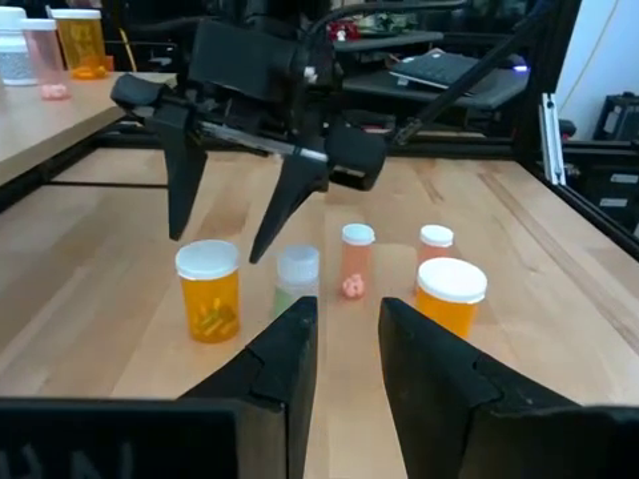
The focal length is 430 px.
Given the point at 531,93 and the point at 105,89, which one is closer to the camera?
the point at 105,89

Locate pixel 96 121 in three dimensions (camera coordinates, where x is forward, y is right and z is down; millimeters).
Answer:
(322, -169, -89)

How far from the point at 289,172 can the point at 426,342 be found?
203 mm

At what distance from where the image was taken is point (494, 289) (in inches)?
15.29

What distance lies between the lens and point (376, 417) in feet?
0.869

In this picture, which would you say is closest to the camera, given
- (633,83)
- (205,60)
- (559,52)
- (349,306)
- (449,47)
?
(205,60)

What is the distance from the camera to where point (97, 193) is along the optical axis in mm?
527

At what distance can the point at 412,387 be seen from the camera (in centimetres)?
7.9

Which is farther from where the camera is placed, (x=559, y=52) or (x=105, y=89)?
(x=559, y=52)

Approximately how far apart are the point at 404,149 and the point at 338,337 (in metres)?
0.447

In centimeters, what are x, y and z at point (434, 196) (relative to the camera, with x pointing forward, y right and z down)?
(56.3, 14.9, -5.6)

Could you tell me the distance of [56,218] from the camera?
46.8 cm

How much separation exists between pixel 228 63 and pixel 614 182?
676 mm

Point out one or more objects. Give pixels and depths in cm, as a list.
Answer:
- orange bottle [209,289]: 28.9 cm
- shelf [1,136]: 26.2 cm

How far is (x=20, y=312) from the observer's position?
33.2 cm

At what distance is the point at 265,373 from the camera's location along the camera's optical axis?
0.066 metres

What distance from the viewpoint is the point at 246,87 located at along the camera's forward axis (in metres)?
0.224

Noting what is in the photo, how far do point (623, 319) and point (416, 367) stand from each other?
370 mm
